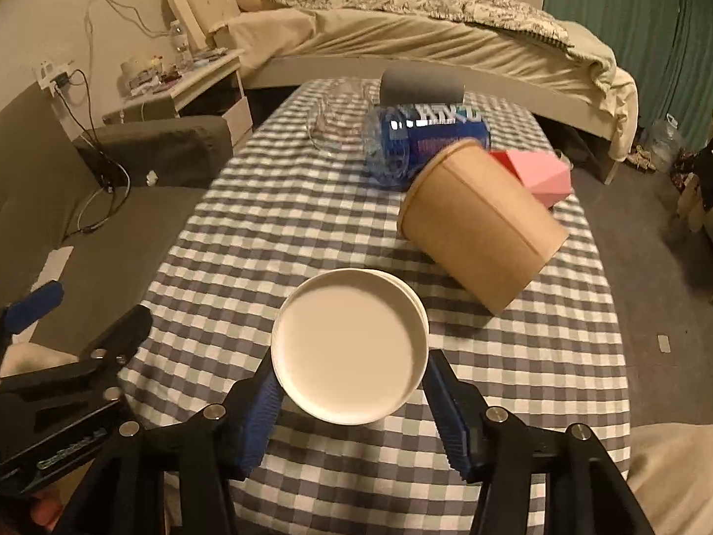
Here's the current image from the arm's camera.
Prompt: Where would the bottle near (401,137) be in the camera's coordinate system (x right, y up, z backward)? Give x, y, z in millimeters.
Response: [37, 112, -227]

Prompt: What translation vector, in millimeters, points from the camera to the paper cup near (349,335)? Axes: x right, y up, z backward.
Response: [-2, -20, -99]

